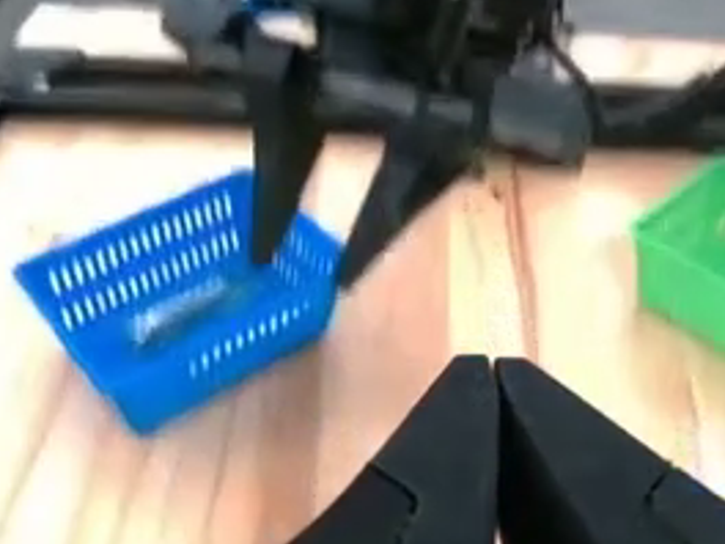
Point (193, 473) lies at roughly 0.456 metres from the camera.
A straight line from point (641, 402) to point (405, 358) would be 0.135 metres long.
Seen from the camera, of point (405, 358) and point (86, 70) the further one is point (86, 70).
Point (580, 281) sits 0.564 metres from the camera.
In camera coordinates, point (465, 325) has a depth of 0.534 metres.
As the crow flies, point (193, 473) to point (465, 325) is 0.180 metres.
